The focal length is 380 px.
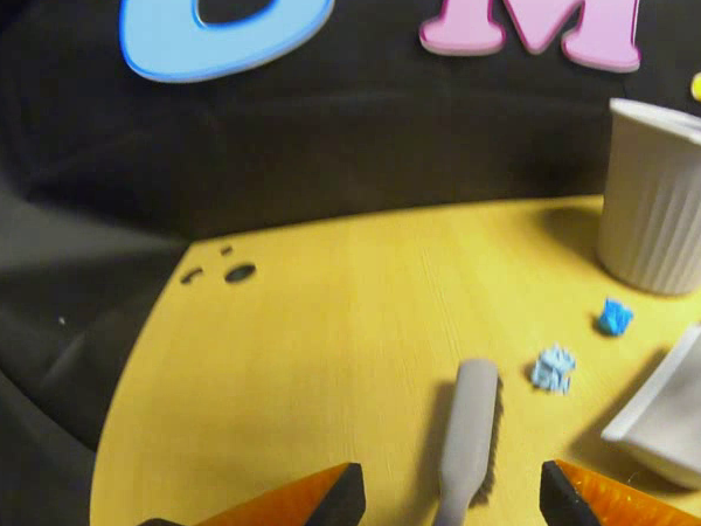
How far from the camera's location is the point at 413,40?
1.072 ft

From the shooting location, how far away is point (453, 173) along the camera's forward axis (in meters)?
0.461

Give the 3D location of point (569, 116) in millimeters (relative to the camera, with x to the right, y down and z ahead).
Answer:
(260, -224, 383)

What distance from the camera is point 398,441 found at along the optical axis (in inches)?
9.55

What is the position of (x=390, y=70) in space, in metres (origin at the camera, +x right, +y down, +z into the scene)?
(0.028, -0.237, 0.356)

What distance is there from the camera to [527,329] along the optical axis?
311 millimetres

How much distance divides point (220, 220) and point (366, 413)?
366 millimetres

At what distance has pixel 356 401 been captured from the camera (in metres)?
0.283

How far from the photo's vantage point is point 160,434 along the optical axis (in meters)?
0.282

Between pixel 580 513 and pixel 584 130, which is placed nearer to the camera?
pixel 580 513

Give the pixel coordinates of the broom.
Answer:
(456, 468)

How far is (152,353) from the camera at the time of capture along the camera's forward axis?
0.375 meters

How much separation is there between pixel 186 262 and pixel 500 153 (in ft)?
1.535

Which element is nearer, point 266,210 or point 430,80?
point 430,80

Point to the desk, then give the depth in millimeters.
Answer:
[287,362], 332 millimeters

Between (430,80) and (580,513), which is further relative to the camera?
(430,80)

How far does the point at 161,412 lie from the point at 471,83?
0.498 m

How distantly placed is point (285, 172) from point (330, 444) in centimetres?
35.3

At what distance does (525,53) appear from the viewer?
1.063 ft
